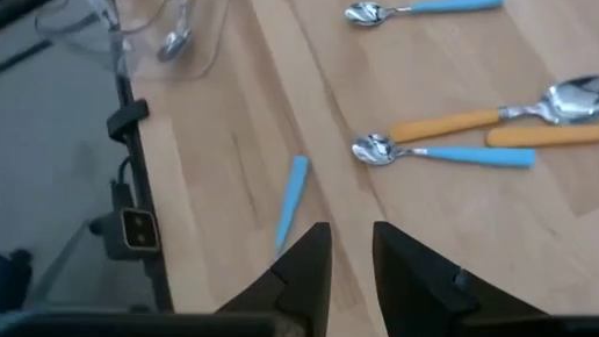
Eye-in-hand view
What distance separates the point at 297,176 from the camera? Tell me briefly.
Approximately 14.7 inches.

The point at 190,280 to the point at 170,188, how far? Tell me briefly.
Estimated: 4.2 inches.

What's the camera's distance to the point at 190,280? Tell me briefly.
Somewhere near 15.2 inches.

